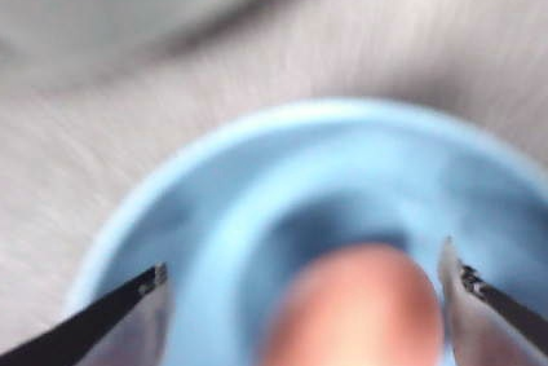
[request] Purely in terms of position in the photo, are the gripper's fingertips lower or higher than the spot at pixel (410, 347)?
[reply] higher
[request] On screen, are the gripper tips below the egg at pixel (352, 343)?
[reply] no
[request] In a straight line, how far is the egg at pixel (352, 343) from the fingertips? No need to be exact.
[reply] ~2 cm
